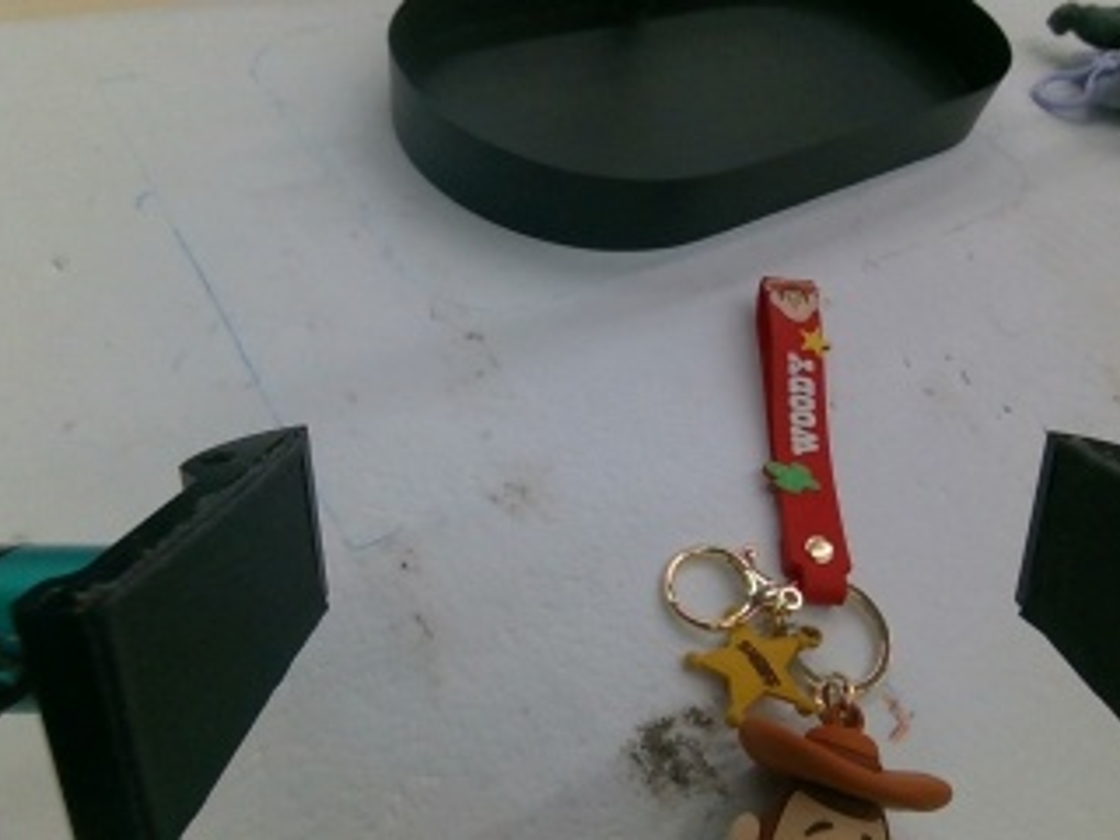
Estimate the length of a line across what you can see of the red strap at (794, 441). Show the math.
Physical size ≈ 1.7 cm
Endpoints: (772, 444), (827, 438)
Size in the image = √((827 - 772)² + (444 - 438)²) = 55 px
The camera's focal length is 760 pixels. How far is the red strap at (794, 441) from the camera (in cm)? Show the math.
Distance from the camera = focal length × physical size / size in the image = 760 × 1.7 / 55 = 23.5 cm
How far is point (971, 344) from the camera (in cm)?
26.5
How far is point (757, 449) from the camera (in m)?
0.222
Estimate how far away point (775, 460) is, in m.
0.217
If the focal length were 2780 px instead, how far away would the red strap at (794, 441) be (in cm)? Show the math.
Distance from the camera = focal length × physical size / size in the image = 2780 × 1.7 / 55 = 85.9 cm
